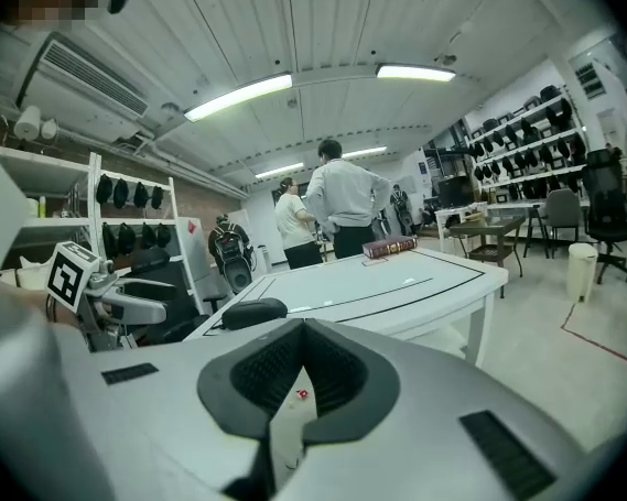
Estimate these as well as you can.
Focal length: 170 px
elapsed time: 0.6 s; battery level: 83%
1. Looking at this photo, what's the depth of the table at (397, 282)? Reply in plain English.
Somewhere near 432 mm.
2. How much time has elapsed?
0.6 s
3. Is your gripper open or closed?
It looks partly open, with a gap between the dark jaws.
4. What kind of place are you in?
An indoor workshop or lab
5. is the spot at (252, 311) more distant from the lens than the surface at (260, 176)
No.
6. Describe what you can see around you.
A white table with a dark red, book-like object on it stands in front of me, and two people are standing just beyond it. Shelves holding rows of dark items line both sides of the room, and long lights hang on the ceiling. There are also chairs, other tables and a pale bin on the right.
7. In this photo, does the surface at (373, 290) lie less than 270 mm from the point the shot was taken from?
No.
